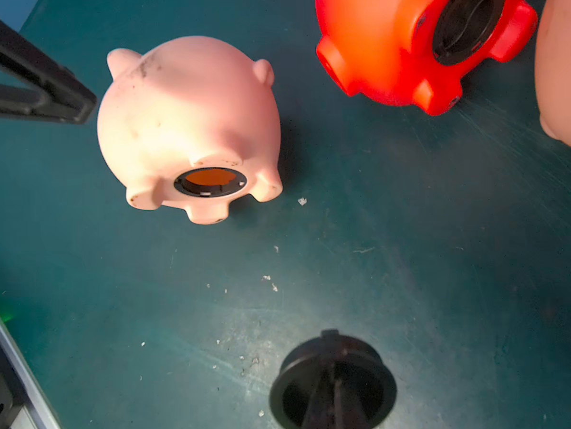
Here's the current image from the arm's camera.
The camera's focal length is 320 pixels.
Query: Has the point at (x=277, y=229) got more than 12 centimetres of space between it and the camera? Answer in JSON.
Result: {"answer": true}
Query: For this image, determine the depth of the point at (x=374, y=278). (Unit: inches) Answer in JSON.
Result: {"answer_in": 8.3}
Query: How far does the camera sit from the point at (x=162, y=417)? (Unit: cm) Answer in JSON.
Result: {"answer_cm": 25.7}
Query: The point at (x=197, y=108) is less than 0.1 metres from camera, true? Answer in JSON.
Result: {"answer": false}
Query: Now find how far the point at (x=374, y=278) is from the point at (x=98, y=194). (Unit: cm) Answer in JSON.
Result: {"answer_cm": 28.5}
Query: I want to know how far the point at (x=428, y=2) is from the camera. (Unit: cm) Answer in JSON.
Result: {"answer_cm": 14.2}
